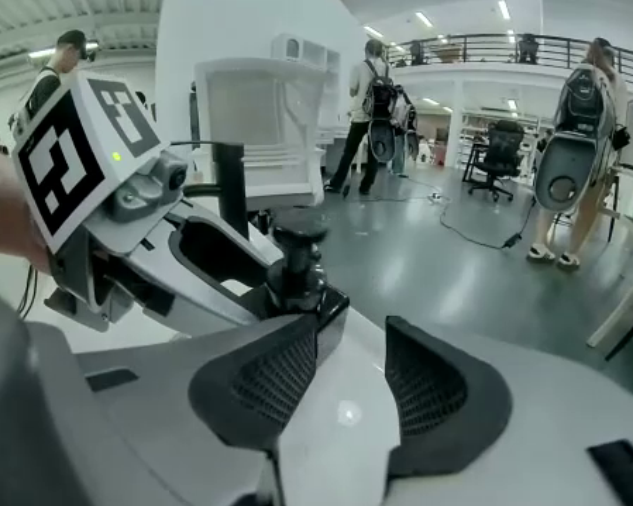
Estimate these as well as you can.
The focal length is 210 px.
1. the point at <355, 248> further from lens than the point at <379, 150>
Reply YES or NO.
NO
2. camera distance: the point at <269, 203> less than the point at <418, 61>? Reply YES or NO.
YES
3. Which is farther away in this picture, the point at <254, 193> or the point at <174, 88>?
The point at <174, 88> is the more distant one.
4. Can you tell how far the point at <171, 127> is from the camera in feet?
Its depth is about 4.0 ft.
